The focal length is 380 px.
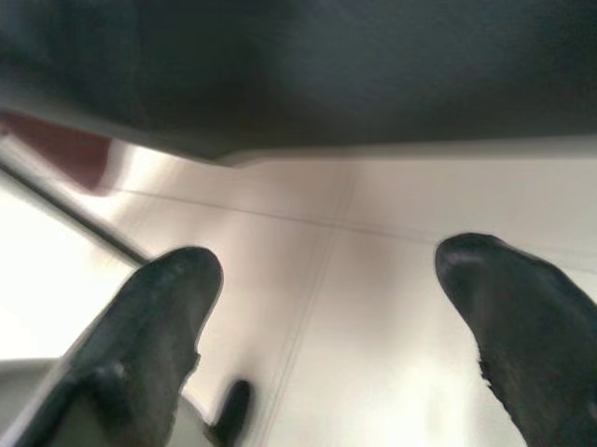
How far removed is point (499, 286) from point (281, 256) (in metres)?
0.755

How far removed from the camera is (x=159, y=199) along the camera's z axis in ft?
3.182

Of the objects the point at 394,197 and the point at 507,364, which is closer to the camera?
the point at 507,364

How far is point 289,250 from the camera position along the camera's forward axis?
0.829 meters

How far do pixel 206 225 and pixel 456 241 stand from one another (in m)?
0.823

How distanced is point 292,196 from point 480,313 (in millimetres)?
768

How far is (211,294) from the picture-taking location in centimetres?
9.9

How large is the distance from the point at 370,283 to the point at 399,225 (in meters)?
0.138

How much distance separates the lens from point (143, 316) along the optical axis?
65mm

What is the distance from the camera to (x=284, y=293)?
810mm

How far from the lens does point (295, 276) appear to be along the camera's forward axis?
0.817 meters

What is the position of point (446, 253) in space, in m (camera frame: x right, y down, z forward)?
(0.039, 0.009, 0.099)

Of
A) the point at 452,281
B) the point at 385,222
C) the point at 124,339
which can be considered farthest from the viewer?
the point at 385,222

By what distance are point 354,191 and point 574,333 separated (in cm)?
77.9

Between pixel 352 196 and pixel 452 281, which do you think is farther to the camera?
pixel 352 196

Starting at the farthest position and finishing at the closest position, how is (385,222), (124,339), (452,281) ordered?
(385,222)
(452,281)
(124,339)

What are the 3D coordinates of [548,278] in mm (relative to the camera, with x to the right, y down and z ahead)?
(47, 11, 71)

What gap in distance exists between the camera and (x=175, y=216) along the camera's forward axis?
0.924 meters

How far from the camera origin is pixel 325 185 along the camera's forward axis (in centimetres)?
84.1

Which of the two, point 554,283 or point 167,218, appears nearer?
point 554,283

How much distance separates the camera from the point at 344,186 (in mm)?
836

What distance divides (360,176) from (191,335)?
77.9cm

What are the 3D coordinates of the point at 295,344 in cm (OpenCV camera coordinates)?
(-0.7, 25.6, 77.1)
